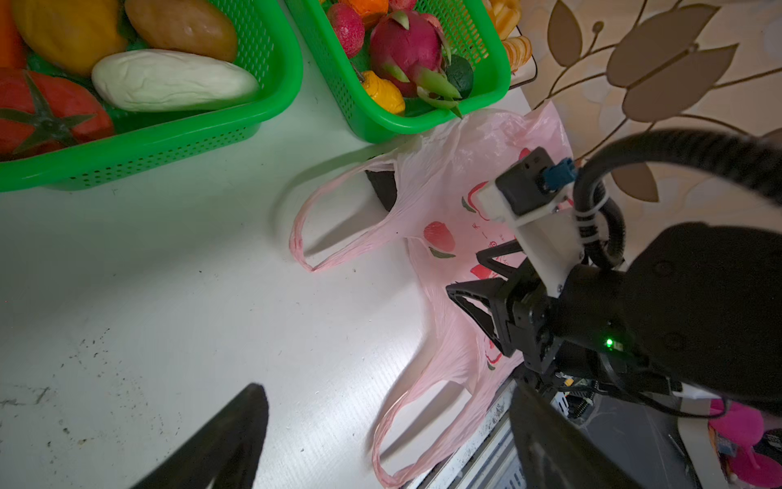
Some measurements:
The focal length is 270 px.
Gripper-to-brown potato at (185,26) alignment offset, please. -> Left: 7.3 inches / up: 5.7 inches.
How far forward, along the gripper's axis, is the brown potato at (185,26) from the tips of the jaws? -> 9.8 inches.
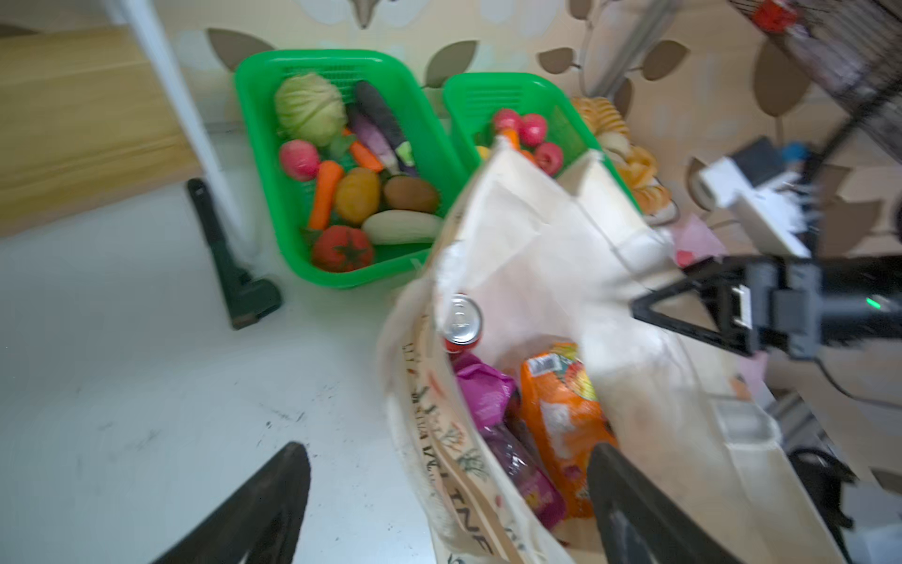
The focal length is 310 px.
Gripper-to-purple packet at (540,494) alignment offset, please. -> Right: 3.2 inches / down: 7.7 inches.
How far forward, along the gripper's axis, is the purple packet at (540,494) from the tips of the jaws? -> 4.2 inches.
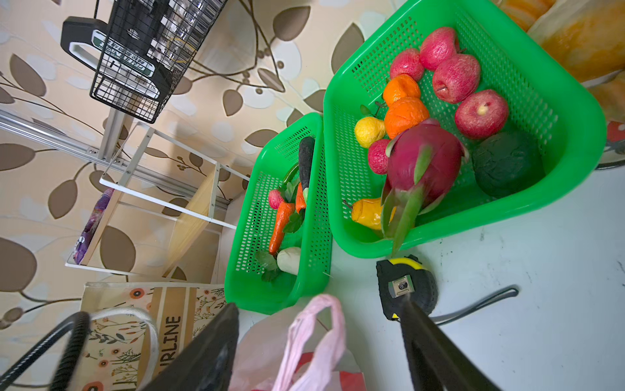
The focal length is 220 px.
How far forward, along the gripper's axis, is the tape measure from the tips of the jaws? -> 5.2 inches.
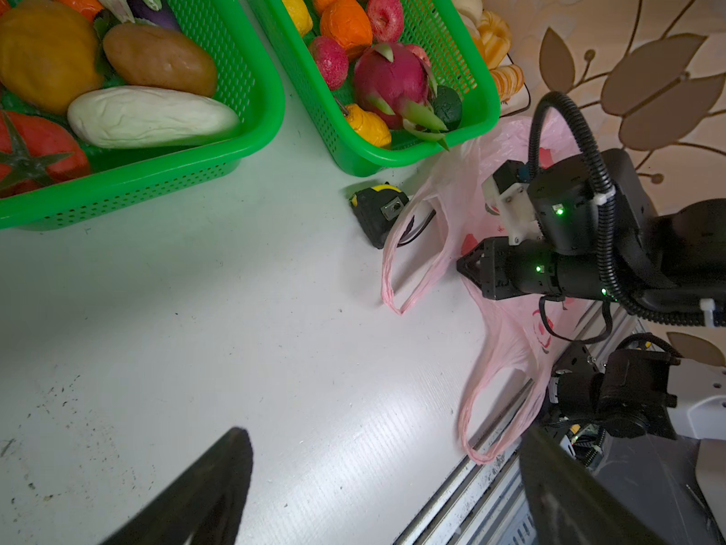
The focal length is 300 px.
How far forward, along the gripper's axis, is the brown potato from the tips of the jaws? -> 10.4 inches.
